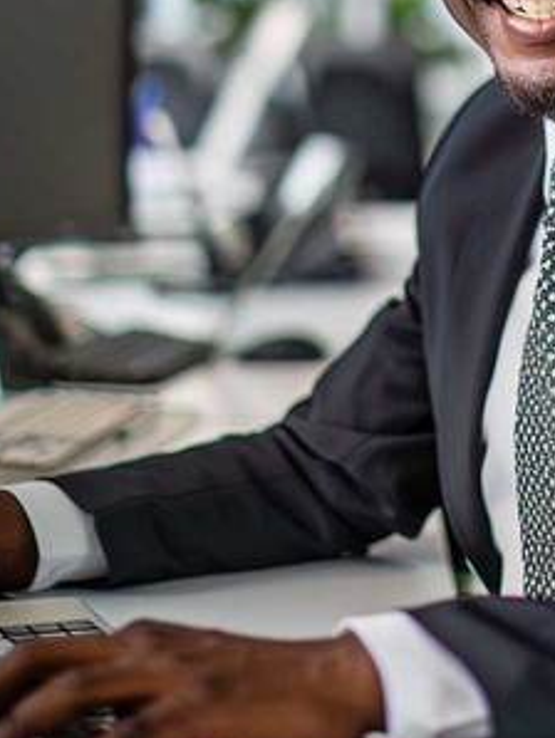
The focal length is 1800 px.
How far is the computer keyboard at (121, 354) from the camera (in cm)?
226.8
